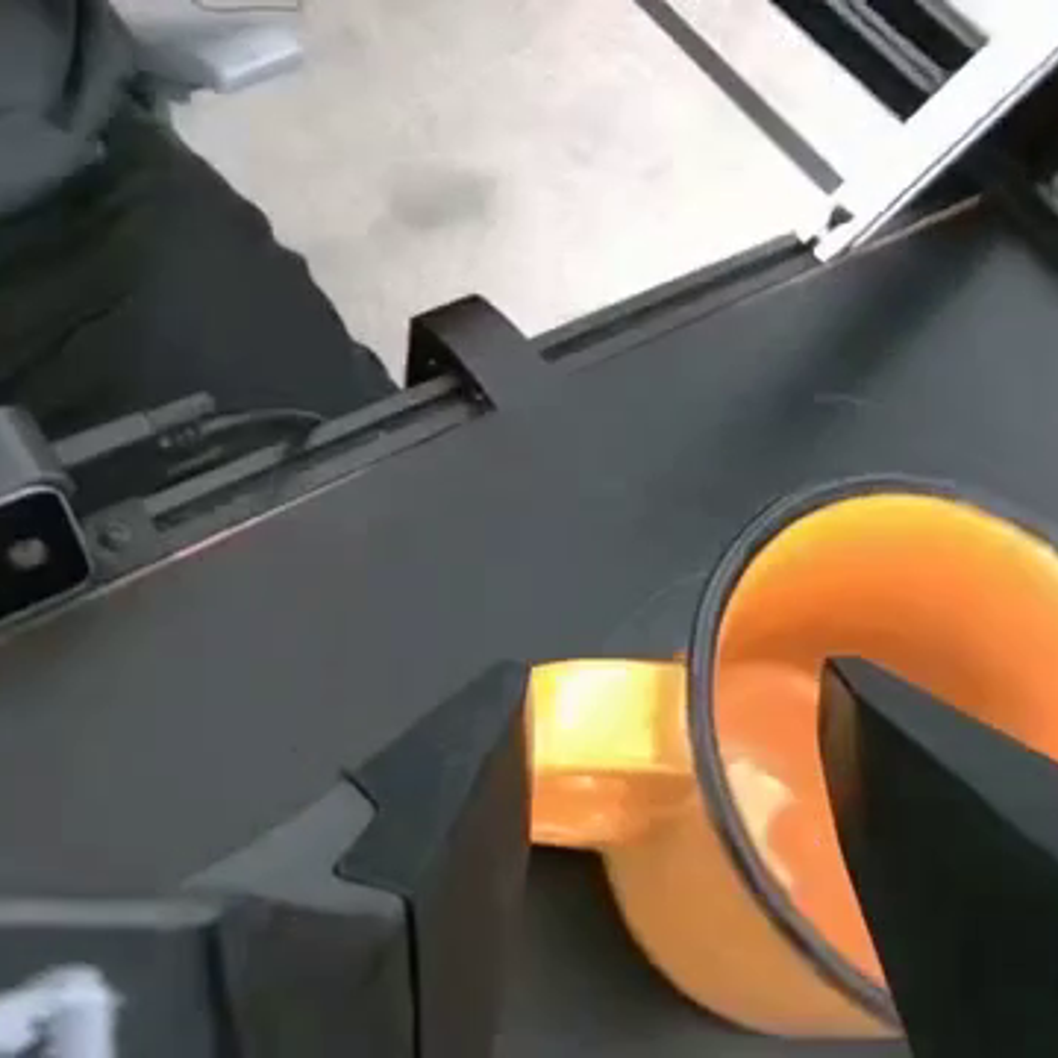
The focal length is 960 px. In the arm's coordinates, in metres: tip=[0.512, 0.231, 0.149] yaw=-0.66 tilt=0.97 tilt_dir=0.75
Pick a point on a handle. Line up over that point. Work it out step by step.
Handle: at (595, 733)
Going straight down, the gripper lands at: (490, 939)
Error right in the image ≈ 0.005 m
Error up in the image ≈ 0.020 m
Image right, in the arm's axes = (cos(yaw), sin(yaw)) = (cos(-0.66), sin(-0.66)) = (0.790, -0.613)
Image up, in the arm's axes = (-sin(yaw), cos(yaw)) = (0.613, 0.790)
Move = error right × image right + error up × image up = 0.005 × (0.790, -0.613) + 0.020 × (0.613, 0.790) = (0.016, 0.013) m
Goal = tip + move = (0.512, 0.231) + (0.016, 0.013) = (0.528, 0.244) m
Length of the move = √(0.016² + 0.013²) = 0.021 m
Lined up to begin with (within 0.02 m)? 0.021 ≥ 0.02, so no
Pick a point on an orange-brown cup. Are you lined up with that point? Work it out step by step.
Orange-brown cup: at (977, 612)
Going straight down, the gripper lands at: (490, 939)
Error right in the image ≈ 0.087 m
Error up in the image ≈ 0.053 m
Image right, in the arm's axes = (cos(yaw), sin(yaw)) = (cos(-0.66), sin(-0.66)) = (0.790, -0.613)
Image up, in the arm's axes = (-sin(yaw), cos(yaw)) = (0.613, 0.790)
Move = error right × image right + error up × image up = 0.087 × (0.790, -0.613) + 0.053 × (0.613, 0.790) = (0.101, -0.011) m
Goal = tip + move = (0.512, 0.231) + (0.101, -0.011) = (0.613, 0.220) m
Length of the move = √(0.101² + (-0.011)²) = 0.102 m
Lined up (within 0.02 m)? 0.102 ≥ 0.02, so no
